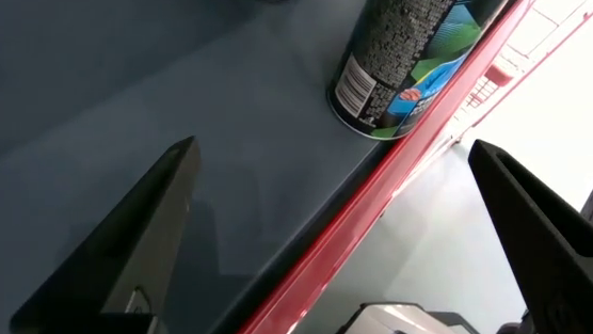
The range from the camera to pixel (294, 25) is 27 cm.
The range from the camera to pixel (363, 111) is 21 cm.
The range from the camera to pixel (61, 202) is 17 cm.
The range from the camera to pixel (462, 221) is 127 cm.
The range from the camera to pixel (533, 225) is 9 cm.
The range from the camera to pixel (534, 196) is 10 cm.
